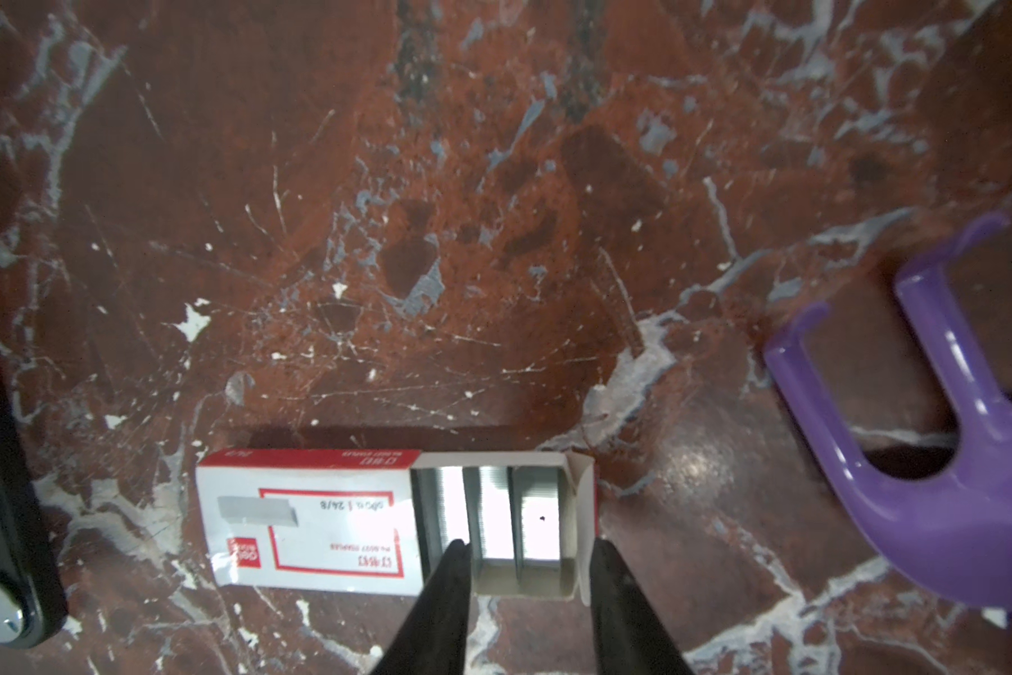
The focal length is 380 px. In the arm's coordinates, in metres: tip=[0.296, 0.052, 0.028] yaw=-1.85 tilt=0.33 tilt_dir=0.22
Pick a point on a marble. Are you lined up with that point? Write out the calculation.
Marble: at (373, 223)
Spot straight below the gripper: (531, 511)
Offset right in the image ≈ -0.044 m
Offset up in the image ≈ 0.077 m
Image right, in the arm's axes = (cos(yaw), sin(yaw)) = (cos(-1.85), sin(-1.85)) = (-0.276, -0.961)
Image up, in the arm's axes = (-sin(yaw), cos(yaw)) = (0.961, -0.276)
Move = offset right · image right + offset up · image up = -0.044 · (-0.276, -0.961) + 0.077 · (0.961, -0.276) = (0.086, 0.021) m
New position = tip + move = (0.296, 0.052) + (0.086, 0.021) = (0.382, 0.073) m
Distance to move = √(0.086² + 0.021²) = 0.089 m
Lined up (within 0.02 m)? 0.089 ≥ 0.02, so no
